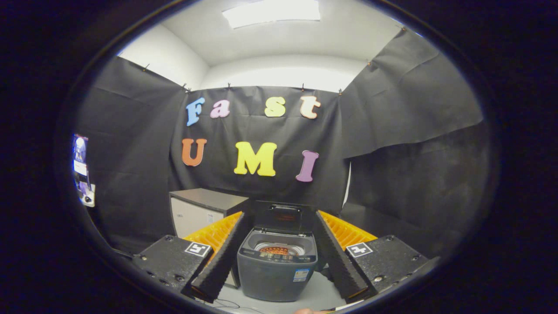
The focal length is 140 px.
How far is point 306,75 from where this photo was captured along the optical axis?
51.79 inches

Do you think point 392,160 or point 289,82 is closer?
point 392,160

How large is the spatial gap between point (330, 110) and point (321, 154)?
1.606ft

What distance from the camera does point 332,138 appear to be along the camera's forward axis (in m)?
1.139

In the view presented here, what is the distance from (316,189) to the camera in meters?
1.116

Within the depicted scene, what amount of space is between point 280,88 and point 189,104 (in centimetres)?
100.8

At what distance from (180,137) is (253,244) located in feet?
4.261

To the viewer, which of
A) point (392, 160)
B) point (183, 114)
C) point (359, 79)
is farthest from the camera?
point (183, 114)

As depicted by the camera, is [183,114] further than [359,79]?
Yes

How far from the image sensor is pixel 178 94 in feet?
3.367

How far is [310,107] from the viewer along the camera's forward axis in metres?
1.211

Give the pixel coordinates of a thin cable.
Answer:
[238, 306]

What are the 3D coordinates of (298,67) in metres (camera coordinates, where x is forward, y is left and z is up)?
(1.347, -0.192, 1.272)

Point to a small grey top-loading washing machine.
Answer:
(277, 270)

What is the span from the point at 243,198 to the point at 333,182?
27.98 inches

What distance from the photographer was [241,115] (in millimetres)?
1194

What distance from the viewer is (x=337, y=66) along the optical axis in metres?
1.339

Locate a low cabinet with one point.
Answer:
(205, 209)

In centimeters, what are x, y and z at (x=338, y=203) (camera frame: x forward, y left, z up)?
(103.4, -45.3, -41.2)

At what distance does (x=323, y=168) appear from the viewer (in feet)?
3.662
